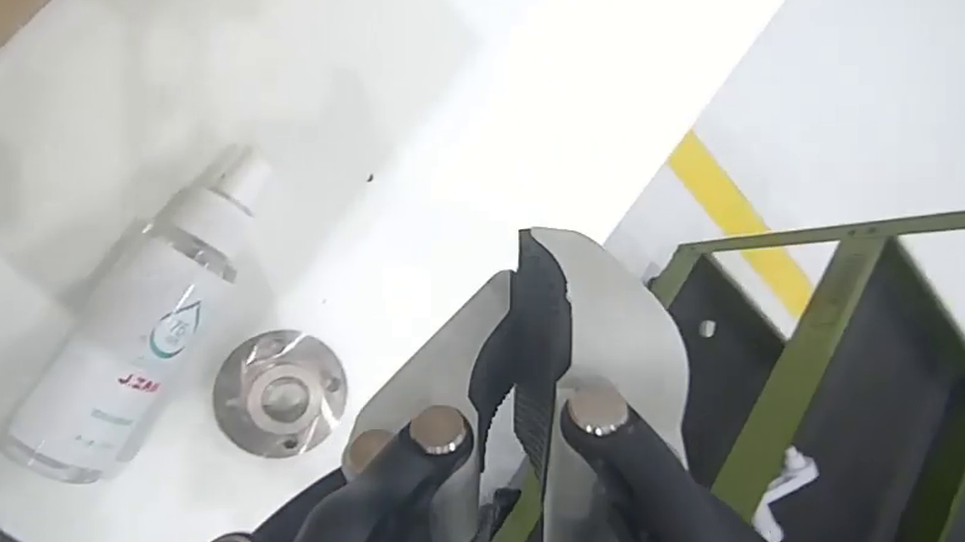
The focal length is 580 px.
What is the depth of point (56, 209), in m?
0.23
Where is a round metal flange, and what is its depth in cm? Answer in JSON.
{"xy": [282, 394], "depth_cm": 25.3}
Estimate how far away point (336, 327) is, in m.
0.28
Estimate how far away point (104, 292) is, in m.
0.22
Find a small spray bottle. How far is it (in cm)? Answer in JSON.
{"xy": [132, 338], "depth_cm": 21.2}
